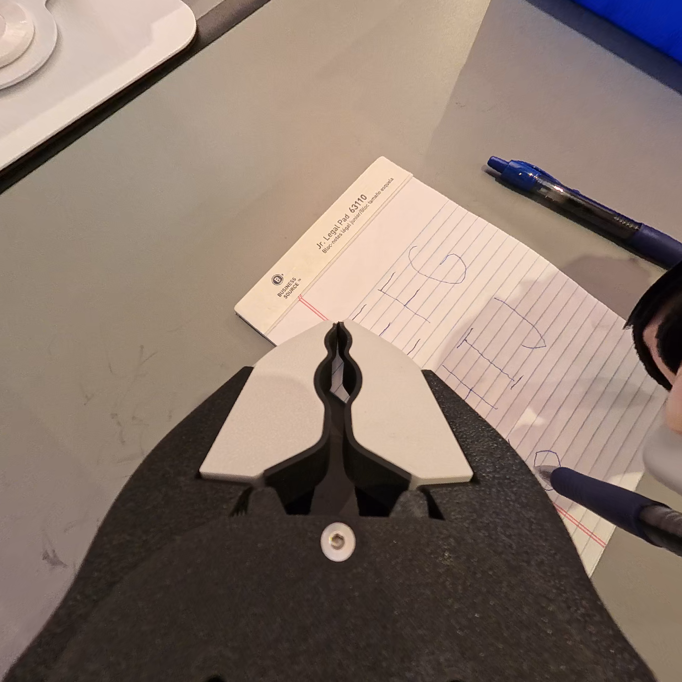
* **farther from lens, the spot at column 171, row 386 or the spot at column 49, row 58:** The spot at column 49, row 58.
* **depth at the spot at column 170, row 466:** 6.4 cm.
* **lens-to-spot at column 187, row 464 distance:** 6.5 cm.
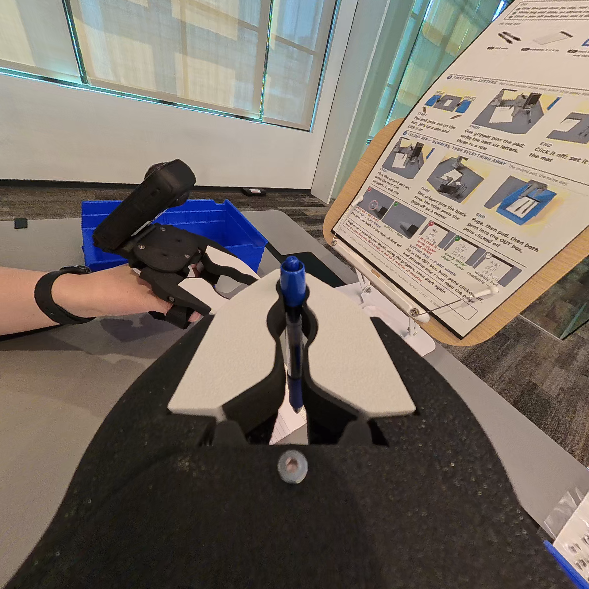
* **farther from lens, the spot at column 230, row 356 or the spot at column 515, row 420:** The spot at column 515, row 420.
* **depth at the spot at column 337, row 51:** 273.0 cm.
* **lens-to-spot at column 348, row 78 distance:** 281.6 cm.
